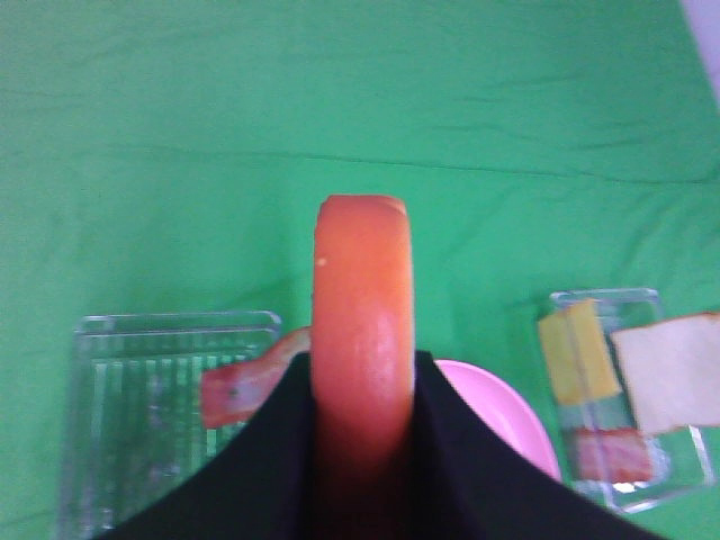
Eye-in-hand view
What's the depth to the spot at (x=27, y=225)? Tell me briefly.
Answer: 406 mm, roughly.
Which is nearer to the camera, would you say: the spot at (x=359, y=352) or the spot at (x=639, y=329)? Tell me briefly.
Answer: The spot at (x=359, y=352) is nearer.
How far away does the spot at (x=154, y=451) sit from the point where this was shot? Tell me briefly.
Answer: Close to 383 mm.
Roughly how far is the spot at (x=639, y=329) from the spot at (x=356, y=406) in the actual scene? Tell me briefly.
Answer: The distance is about 555 mm.
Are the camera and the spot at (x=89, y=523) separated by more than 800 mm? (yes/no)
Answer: No
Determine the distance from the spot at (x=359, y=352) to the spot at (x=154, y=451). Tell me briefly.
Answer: Estimated: 340 mm.
